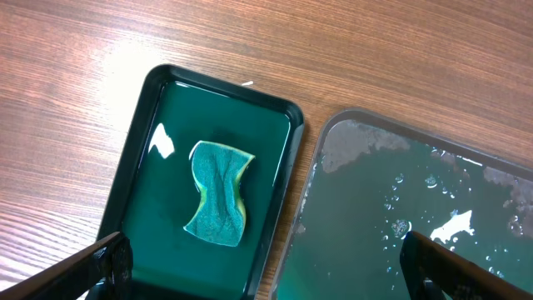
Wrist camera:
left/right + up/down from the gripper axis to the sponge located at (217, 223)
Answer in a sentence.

It's 5.7 cm to the left and 13.9 cm down.

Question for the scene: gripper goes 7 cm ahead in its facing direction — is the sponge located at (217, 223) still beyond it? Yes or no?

yes

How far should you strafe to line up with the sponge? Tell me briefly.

5.7 cm to the left, approximately.

